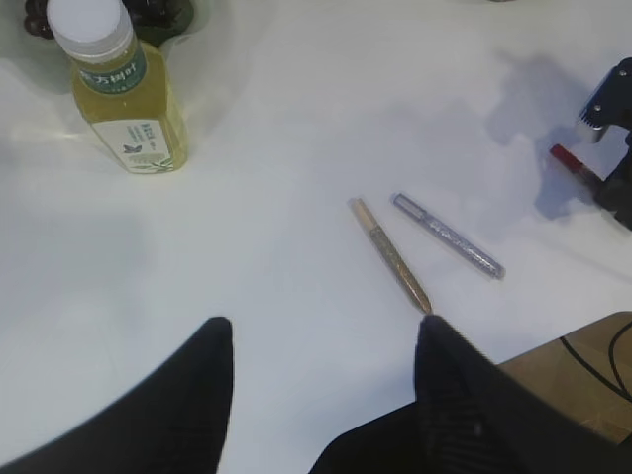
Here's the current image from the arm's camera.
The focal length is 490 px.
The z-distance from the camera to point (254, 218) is 17.9 inches.
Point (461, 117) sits 19.8 inches from the camera.
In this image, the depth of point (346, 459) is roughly 17.1 inches.
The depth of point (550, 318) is 19.0 inches.
